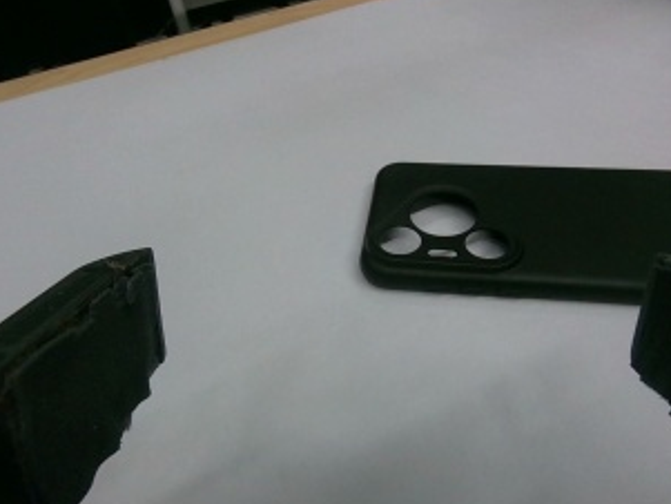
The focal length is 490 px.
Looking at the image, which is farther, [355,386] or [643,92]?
[643,92]

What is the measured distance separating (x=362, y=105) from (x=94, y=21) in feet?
5.117

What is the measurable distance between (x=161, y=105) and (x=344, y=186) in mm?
161

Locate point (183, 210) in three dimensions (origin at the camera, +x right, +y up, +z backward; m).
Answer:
(-0.077, 0.021, -0.250)

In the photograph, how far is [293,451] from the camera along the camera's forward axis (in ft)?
0.516

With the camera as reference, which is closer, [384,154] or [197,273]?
[197,273]

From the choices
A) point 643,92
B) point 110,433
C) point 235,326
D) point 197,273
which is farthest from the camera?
point 643,92

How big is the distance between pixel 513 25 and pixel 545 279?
0.269 m

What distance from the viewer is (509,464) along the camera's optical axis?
147mm

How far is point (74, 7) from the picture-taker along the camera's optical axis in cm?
149.6

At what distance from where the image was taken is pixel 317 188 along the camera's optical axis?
0.252m

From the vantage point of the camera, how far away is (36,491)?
63 millimetres

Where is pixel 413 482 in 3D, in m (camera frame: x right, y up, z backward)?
(0.024, -0.070, -0.146)

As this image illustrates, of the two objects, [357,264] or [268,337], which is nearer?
[268,337]

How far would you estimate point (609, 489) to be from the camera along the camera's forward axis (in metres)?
0.139

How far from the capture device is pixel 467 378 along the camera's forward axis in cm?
16.9

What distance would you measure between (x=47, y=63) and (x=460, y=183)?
1904 mm

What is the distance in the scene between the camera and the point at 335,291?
0.665 ft

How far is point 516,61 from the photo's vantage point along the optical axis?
0.328 metres

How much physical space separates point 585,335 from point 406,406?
7.2 centimetres

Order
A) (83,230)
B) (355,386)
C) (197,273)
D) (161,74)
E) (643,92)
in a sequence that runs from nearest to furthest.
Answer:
(355,386), (197,273), (83,230), (643,92), (161,74)

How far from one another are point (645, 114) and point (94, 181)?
31.5 centimetres

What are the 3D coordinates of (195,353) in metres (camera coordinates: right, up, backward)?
(-0.054, -0.039, -0.188)
